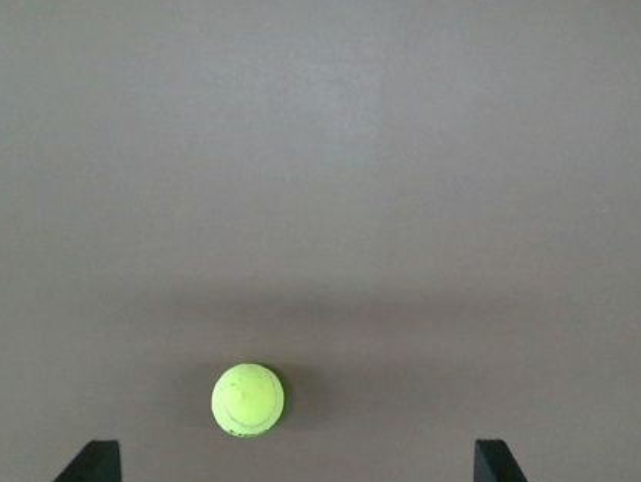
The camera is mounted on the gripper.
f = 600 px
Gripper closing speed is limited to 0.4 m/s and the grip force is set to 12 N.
distance the surface at (593, 451) and the ball at (248, 400)
Answer: 346 millimetres
Compute the depth of the surface at (10, 273) in camera coordinates.
Answer: 586 millimetres
Distance between the surface at (344, 154) and the surface at (212, 188) please
Answer: 129 millimetres
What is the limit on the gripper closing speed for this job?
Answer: 0.4 m/s
So how far away from us is the ball at (248, 400) in this picture?
Answer: 537 millimetres
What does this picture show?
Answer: A yellow-green tennis ball sits on a plain grey surface, with two dark gripper fingers at the bottom edge.
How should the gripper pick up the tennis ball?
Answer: Centre the fingers over it and squeeze gently.
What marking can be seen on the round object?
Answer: It has a pale curved seam line and some small dark printing near its lower edge.
